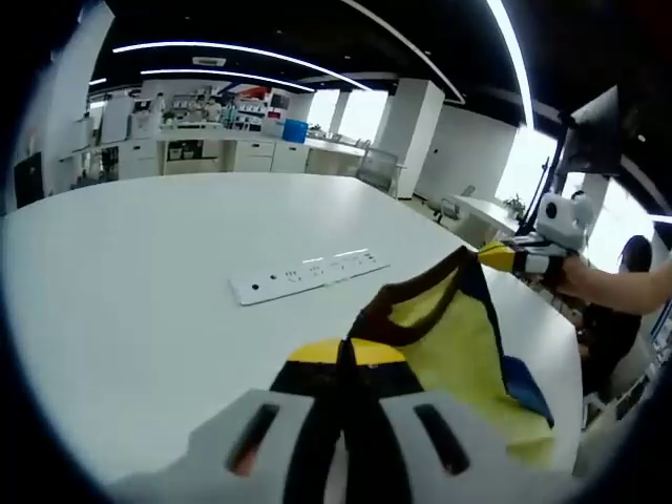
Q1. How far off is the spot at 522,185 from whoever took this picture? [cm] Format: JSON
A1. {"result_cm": 334}

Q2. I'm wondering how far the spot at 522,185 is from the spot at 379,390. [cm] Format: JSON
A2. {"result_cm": 507}

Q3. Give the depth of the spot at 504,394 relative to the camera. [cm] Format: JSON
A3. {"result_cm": 17}

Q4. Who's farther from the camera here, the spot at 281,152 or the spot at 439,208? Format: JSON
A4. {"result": "spot at 439,208"}

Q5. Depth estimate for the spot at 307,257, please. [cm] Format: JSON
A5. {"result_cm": 38}

